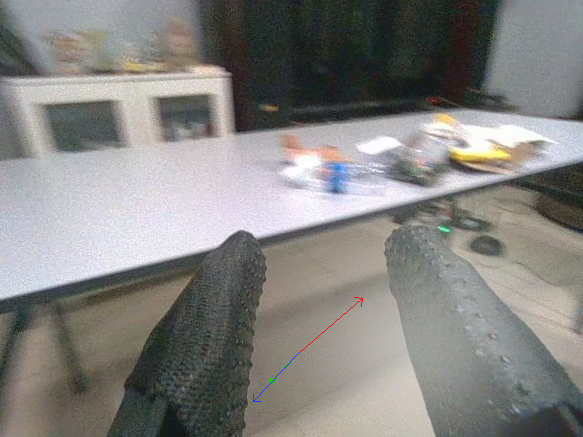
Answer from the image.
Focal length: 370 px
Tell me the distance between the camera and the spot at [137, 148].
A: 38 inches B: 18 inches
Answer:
A
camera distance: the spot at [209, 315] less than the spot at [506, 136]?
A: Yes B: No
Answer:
A
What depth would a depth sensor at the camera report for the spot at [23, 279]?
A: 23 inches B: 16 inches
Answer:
B
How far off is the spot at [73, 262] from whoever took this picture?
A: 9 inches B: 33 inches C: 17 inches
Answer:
C
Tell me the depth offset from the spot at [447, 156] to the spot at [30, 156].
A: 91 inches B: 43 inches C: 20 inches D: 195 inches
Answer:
C
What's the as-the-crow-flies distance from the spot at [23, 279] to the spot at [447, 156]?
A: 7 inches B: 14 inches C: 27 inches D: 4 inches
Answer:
C
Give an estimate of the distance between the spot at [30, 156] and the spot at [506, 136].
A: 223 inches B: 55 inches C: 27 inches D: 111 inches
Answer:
B
